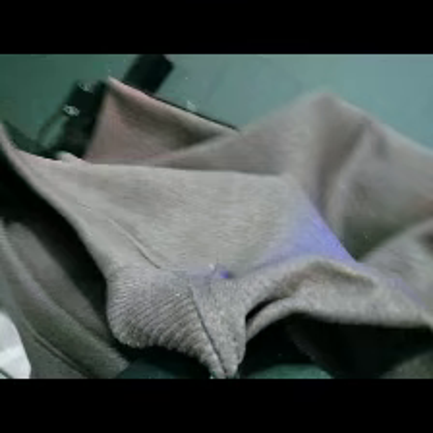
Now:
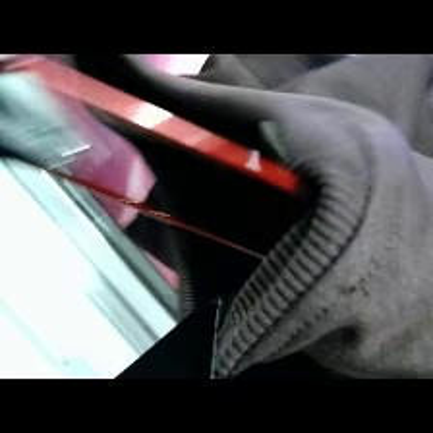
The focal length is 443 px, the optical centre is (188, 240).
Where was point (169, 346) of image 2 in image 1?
on the gripper
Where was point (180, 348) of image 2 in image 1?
on the gripper
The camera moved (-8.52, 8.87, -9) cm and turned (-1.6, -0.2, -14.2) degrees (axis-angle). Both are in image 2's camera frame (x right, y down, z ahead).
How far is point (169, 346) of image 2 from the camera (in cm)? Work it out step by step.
Match in image 1: it moves with the camera, so can't triangulate
Depth ≈ 11.9 cm
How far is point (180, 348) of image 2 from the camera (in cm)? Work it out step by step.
Match in image 1: it moves with the camera, so can't triangulate
Depth ≈ 11.7 cm
